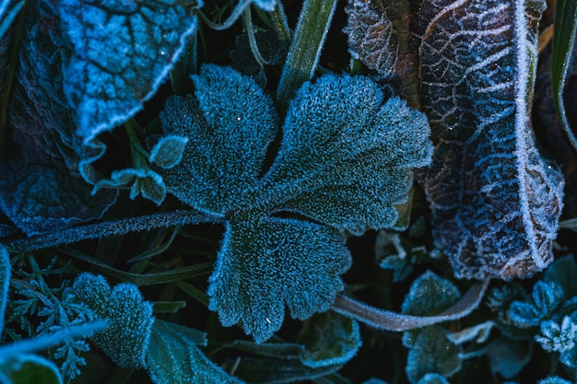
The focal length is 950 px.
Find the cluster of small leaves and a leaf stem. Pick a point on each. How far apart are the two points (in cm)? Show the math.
Cluster of small leaves: pixel (50, 312), depth: about 16.3 cm
Leaf stem: pixel (111, 228), depth: about 16.9 cm
Offset across the image: about 1.7 cm
Depth offset = 16.9 - 16.3 = 0.6 cm
Distance = sqrt(offset across the image^2 + depth offset^2) = sqrt(1.7^2 + 0.6^2) = 1.8 cm
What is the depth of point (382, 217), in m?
0.17
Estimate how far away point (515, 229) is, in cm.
17.5
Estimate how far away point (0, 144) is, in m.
0.17
